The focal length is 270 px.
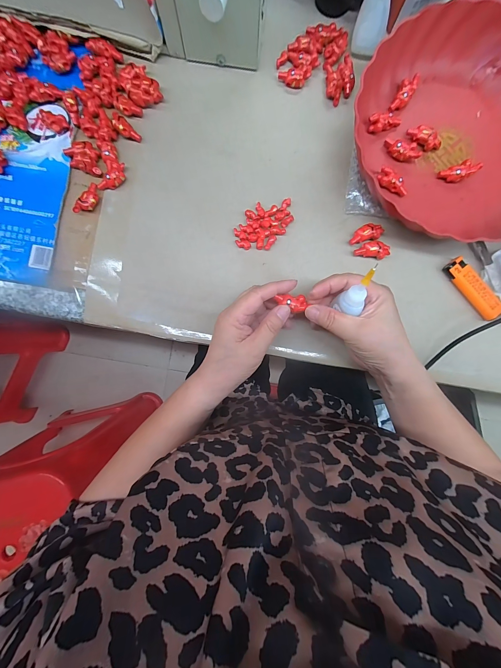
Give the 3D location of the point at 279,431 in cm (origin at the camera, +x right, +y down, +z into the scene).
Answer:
(2.5, 8.4, 22.8)

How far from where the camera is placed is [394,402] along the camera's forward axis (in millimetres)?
286

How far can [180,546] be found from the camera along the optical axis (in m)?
0.159

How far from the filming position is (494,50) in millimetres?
301

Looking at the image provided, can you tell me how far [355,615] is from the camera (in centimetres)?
12.8

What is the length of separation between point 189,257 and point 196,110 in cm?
17.8

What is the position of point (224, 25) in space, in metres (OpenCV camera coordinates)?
(-0.028, -0.341, 0.293)

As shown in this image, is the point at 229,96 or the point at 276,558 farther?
the point at 229,96

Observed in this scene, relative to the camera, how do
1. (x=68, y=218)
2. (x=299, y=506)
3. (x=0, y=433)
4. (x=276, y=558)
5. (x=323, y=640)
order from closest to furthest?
(x=323, y=640) → (x=276, y=558) → (x=299, y=506) → (x=68, y=218) → (x=0, y=433)

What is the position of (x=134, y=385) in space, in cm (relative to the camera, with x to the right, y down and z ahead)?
(-46.7, 20.5, 106.6)

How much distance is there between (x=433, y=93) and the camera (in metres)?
0.325

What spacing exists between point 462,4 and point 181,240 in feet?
1.259

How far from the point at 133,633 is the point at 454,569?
16.5 cm

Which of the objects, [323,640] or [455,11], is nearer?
[323,640]

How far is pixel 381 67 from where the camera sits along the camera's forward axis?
0.291 m

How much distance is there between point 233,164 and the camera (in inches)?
12.52

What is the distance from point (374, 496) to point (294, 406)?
224 millimetres

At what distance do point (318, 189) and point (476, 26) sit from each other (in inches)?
9.18

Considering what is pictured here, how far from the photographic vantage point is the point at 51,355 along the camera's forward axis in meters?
1.007

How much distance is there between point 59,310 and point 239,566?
0.318 metres

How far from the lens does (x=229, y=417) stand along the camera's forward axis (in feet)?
1.382

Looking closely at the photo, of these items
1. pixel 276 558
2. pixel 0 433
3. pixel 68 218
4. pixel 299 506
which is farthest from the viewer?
pixel 0 433

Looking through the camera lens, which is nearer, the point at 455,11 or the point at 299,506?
the point at 299,506
